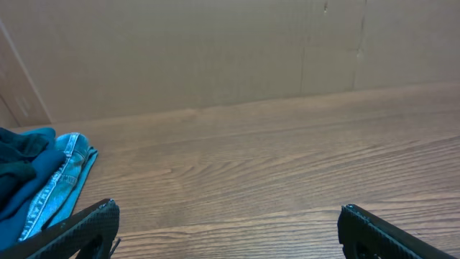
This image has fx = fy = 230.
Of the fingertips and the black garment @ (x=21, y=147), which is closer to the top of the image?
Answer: the black garment @ (x=21, y=147)
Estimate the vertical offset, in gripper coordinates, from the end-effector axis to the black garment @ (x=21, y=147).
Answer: down: 3.6 in
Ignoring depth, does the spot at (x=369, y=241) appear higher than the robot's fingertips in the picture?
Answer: no
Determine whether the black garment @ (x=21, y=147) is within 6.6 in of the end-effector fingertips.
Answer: no
